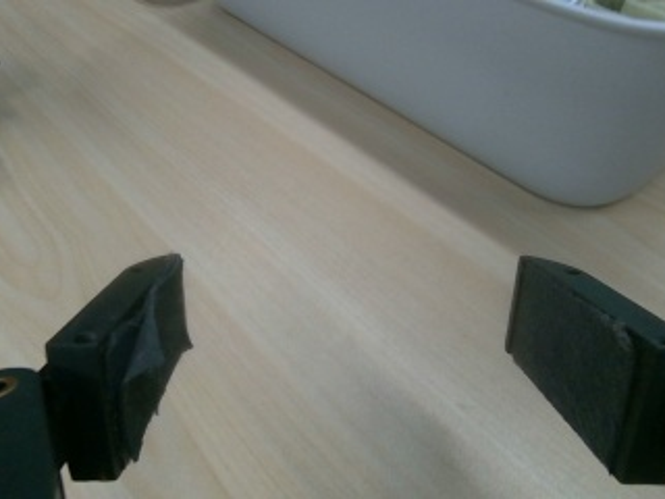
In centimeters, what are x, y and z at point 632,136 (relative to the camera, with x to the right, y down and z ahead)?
(9.9, -3.8, 15.5)

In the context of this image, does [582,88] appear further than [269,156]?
No

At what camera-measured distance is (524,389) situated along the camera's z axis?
151 millimetres

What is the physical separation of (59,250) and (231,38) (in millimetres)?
171

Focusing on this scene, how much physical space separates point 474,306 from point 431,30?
0.346ft

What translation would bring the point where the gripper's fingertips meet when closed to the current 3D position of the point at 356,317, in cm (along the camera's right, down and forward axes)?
(0.7, 1.8, 5.5)

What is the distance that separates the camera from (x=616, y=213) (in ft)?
0.620

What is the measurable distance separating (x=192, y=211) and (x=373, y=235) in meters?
0.082

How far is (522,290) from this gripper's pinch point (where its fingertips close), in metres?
0.041

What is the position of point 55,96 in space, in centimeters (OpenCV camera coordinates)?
(-16.6, -9.2, 25.9)

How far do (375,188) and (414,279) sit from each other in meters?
0.049

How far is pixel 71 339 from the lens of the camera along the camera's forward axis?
0.204 feet

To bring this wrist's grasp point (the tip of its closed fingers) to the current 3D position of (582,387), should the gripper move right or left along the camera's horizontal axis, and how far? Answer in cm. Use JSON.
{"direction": "right", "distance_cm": 4.1}

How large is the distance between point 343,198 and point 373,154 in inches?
1.18

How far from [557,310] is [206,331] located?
122 mm

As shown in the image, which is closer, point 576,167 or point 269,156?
point 576,167

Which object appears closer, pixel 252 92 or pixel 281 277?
pixel 281 277

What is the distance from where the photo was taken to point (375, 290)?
0.174m

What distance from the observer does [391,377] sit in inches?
6.08

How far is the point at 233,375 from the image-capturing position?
15.7 cm

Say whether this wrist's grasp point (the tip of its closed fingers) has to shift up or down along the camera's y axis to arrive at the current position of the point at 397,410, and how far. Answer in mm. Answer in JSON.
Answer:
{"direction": "down", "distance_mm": 46}

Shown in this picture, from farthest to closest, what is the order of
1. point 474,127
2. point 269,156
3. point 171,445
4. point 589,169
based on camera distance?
point 269,156, point 474,127, point 589,169, point 171,445

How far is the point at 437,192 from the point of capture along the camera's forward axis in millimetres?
200

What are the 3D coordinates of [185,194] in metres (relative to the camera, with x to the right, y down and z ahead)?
(-0.069, -0.026, 0.208)

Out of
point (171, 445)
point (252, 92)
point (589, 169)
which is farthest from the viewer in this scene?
point (252, 92)

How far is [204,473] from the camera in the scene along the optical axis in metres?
0.139

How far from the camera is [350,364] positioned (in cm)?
15.8
